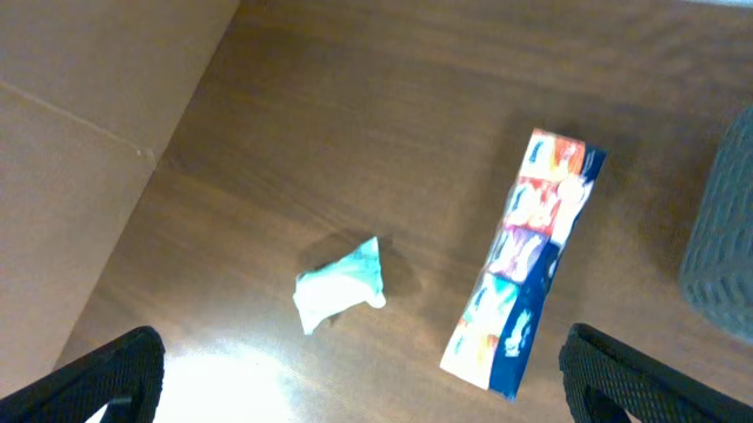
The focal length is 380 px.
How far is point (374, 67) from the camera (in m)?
0.548
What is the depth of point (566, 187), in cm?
37.9
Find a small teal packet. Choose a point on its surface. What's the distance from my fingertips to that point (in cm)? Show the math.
Where the fingertips would meet: at (373, 347), depth ~ 9.5 cm
Small teal packet: at (335, 287), depth ~ 44.0 cm
Ahead = object depth - fingertip depth = 44.0 - 9.5 = 34.5 cm
Right of the fingertips ~ -4.7 cm
Down from the fingertips ~ 5.3 cm
Straight-line distance = sqrt(ahead**2 + right**2 + down**2) = sqrt(34.5**2 + (-4.7)**2 + 5.3**2) = 35.2 cm
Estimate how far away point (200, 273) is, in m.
0.543
